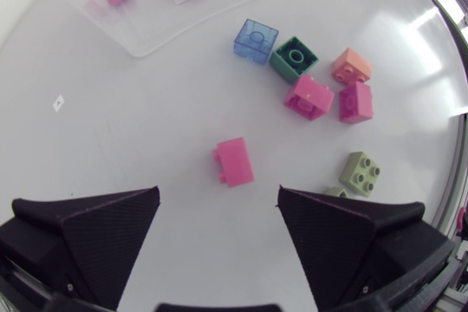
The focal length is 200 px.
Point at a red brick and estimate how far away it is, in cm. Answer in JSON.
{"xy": [233, 162], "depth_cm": 13.2}
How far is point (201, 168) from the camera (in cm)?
16.2
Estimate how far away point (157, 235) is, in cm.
15.7
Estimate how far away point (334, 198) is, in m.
0.066
